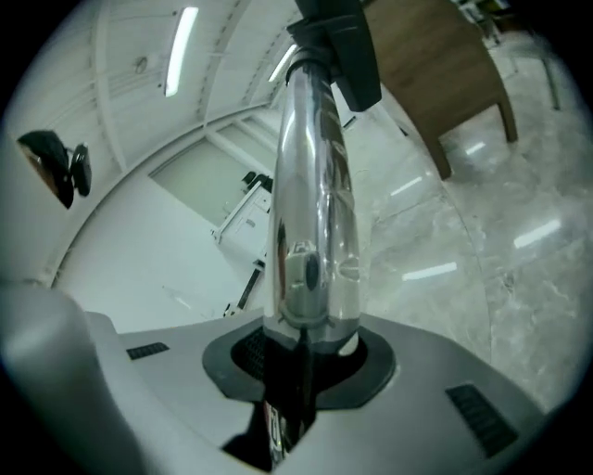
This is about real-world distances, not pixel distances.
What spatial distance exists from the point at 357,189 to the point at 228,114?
3.839 metres

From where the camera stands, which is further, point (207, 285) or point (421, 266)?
point (207, 285)

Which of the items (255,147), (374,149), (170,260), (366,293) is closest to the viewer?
(366,293)

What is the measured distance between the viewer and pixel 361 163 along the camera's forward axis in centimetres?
129.5

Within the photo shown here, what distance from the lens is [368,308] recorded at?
18.95 inches

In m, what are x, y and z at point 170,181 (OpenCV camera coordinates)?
(-2.162, -0.963, 1.822)

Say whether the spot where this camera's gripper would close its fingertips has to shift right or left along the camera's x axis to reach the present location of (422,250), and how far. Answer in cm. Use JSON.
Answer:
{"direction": "right", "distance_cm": 47.1}

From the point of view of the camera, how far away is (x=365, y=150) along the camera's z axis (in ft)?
4.623

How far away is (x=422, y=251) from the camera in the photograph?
41.7 cm

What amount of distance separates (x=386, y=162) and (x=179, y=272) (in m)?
2.546

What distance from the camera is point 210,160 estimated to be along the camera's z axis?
2.354 m

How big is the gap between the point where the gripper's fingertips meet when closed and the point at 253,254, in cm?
167.9

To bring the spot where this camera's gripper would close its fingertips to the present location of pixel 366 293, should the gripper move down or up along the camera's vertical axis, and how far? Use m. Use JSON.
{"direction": "down", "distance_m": 0.181}

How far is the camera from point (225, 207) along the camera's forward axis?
6.815 feet

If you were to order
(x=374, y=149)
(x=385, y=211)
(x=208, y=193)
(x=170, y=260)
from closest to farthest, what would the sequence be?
(x=385, y=211)
(x=374, y=149)
(x=170, y=260)
(x=208, y=193)

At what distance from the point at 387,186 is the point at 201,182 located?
275.1 cm

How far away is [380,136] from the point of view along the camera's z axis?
1.267 metres

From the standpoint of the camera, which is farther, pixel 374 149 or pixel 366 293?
pixel 374 149

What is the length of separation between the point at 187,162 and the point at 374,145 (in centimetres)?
306.1

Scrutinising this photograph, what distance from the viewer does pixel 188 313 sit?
1390mm

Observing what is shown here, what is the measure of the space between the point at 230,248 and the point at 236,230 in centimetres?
32.4

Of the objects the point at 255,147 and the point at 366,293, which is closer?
the point at 366,293

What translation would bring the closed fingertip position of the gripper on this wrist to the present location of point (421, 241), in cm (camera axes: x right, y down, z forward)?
(48.5, -3.8, 33.3)

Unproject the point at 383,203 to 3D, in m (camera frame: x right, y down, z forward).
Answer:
(0.503, -0.200, 0.738)

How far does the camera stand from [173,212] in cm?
167.2

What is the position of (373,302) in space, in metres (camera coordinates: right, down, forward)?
(0.297, 0.253, 0.477)

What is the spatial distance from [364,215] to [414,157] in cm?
52.3
